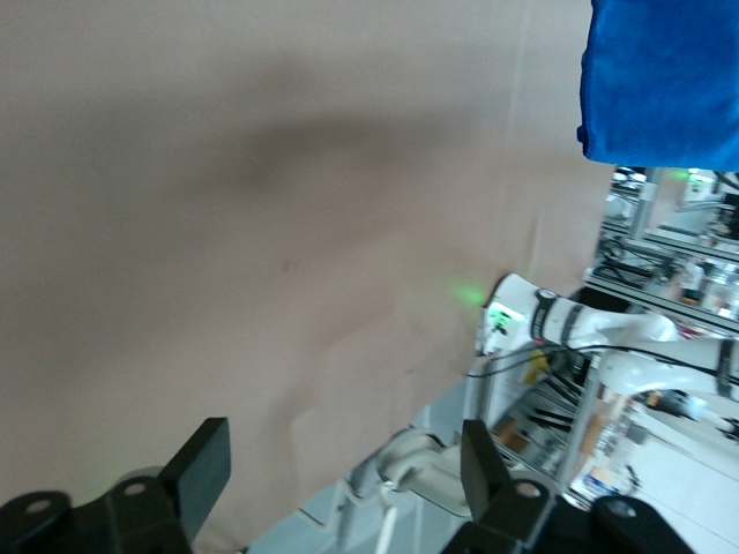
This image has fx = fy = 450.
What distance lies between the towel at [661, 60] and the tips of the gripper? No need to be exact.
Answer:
~37 centimetres
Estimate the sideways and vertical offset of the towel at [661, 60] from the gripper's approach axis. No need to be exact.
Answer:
23 centimetres right / 22 centimetres up
